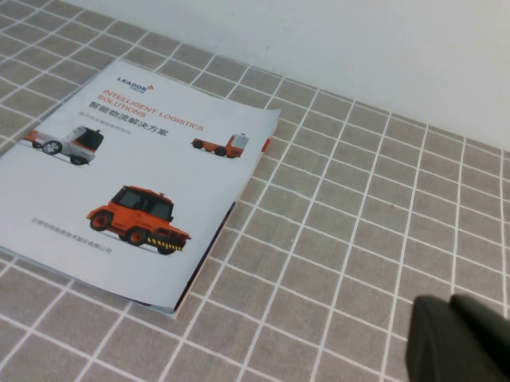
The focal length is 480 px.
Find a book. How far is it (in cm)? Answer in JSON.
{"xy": [121, 189], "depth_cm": 43.8}
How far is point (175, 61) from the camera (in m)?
0.60
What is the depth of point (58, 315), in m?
0.34
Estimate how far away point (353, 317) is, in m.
0.40
